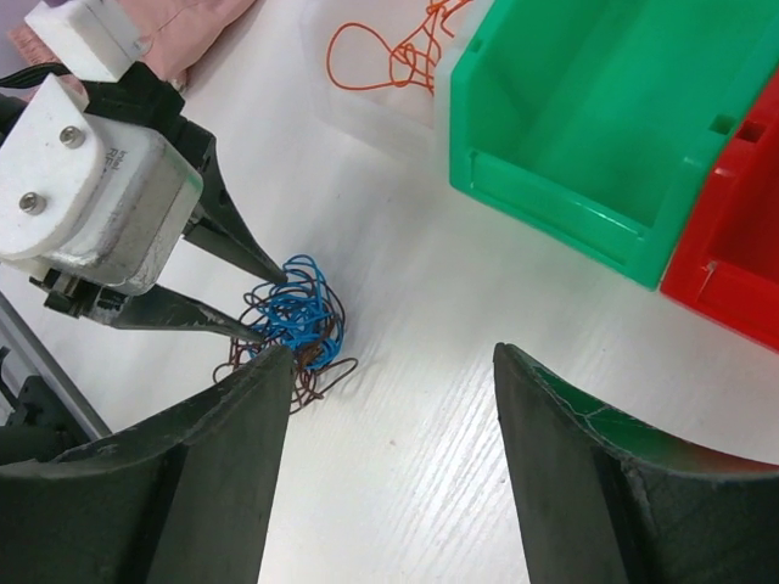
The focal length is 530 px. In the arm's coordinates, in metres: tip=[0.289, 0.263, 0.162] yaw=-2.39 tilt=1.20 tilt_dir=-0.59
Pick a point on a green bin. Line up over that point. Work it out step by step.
Green bin: pixel (607, 88)
Spot straight below the gripper: (537, 387)
Offset right in the picture: about 0.053 m
Offset up in the picture: about 0.159 m
Picture right, in the arm's axes = (cos(yaw), sin(yaw)) = (cos(-2.39), sin(-2.39)) = (-0.731, -0.683)
Picture up, in the arm's axes = (-sin(yaw), cos(yaw)) = (0.683, -0.731)
Move = offset right * picture right + offset up * picture up = 0.053 * (-0.731, -0.683) + 0.159 * (0.683, -0.731) = (0.070, -0.152) m
Goal = tip + move = (0.289, 0.263) + (0.070, -0.152) = (0.359, 0.111) m
Length of the move = sqrt(0.070^2 + (-0.152)^2) = 0.167 m
Lined up already (within 0.02 m)? 0.167 >= 0.02, so no
